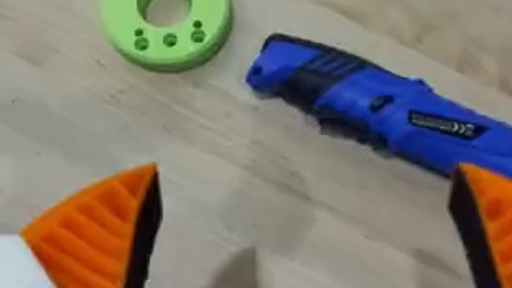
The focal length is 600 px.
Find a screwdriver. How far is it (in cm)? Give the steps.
Location: (394, 119)
Endpoints: (399, 156), (427, 84)
Span in the image = √((427 - 399)² + (156 - 84)²) = 77 px
Real span ≈ 5.1 cm
Depth = focal length × real span / span in the image = 600 × 5.1 / 77 = 39.7 cm
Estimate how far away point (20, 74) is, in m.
0.420
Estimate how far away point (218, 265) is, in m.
0.395
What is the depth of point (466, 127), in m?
0.383
